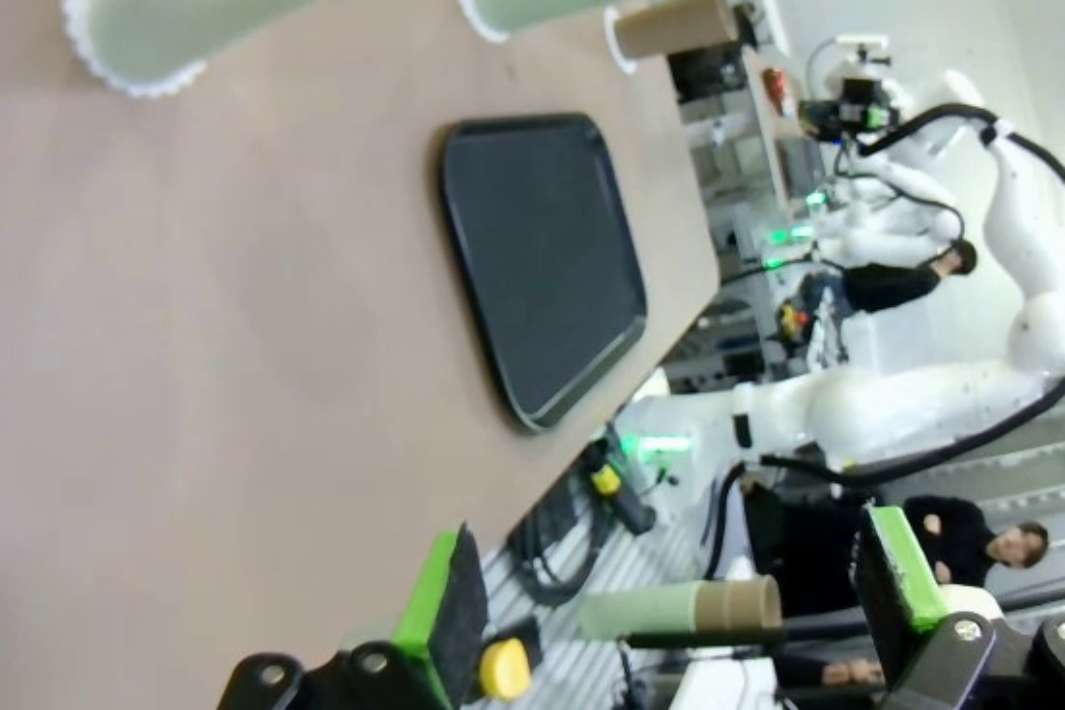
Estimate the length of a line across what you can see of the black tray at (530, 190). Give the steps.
Real size ~ 26.0 cm
Edges: (509, 120), (585, 394)
Apparent size = sqrt((585 - 509)**2 + (394 - 120)**2) = 284 px
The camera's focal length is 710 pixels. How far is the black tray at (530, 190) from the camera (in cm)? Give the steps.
Depth = focal length * real size / apparent size = 710 * 26.0 / 284 = 65.0 cm
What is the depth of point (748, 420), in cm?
104.5
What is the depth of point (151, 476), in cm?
26.3
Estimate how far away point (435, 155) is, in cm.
51.7
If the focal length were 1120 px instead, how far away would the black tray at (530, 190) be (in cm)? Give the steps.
Depth = focal length * real size / apparent size = 1120 * 26.0 / 284 = 102.5 cm
